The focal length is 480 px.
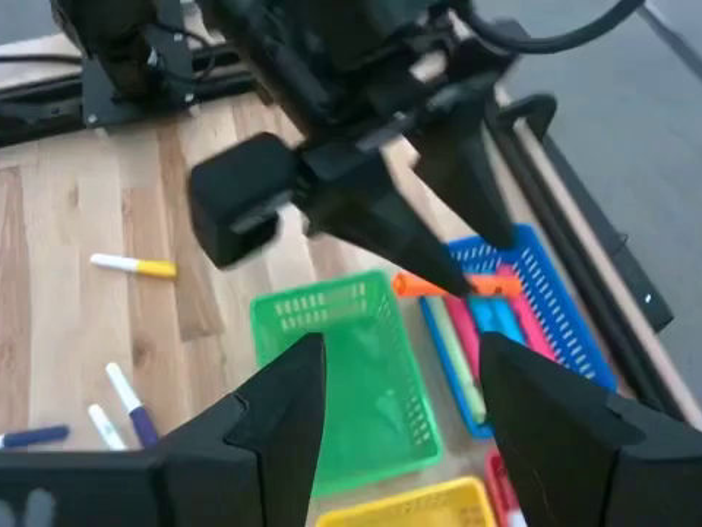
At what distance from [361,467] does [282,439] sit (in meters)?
0.330

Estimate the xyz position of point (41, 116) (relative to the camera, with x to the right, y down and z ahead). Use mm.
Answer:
(-339, -161, 520)

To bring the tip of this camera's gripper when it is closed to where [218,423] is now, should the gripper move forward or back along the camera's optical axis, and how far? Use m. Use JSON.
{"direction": "back", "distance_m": 0.043}

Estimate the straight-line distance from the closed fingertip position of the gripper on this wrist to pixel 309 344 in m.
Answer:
0.023

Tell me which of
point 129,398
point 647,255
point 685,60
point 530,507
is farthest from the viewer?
point 685,60

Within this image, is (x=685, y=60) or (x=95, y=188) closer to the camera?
(x=95, y=188)

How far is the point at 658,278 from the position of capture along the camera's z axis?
138.0 cm

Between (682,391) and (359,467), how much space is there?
0.268m

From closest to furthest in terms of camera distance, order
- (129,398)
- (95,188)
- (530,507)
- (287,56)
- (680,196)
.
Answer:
(530,507)
(287,56)
(129,398)
(95,188)
(680,196)

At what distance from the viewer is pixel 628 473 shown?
2.21 inches

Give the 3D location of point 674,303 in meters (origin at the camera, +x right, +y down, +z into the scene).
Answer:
(0.933, 0.116, 1.344)

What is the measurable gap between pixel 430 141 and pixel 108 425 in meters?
0.337

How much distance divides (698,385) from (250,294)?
1320 mm

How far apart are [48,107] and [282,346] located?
0.386 m

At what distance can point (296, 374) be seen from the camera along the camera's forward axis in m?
0.083

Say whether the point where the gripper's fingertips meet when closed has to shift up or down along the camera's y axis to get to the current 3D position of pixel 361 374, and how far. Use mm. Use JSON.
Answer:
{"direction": "down", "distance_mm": 75}

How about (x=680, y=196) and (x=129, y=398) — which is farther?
(x=680, y=196)

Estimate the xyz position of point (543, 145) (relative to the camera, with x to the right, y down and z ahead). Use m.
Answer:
(0.210, -0.128, 0.515)

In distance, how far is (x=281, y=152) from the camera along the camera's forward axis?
0.181 meters

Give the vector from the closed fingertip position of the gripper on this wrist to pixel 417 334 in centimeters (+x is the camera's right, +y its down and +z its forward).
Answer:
(4.7, 4.4, 31.2)

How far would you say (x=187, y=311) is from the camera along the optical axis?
1.430 feet

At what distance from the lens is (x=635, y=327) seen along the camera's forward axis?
1.318 feet

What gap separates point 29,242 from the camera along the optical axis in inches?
18.67

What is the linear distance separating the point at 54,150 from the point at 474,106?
501 mm

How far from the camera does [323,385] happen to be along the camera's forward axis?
97 millimetres

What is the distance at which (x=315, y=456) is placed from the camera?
9.1cm
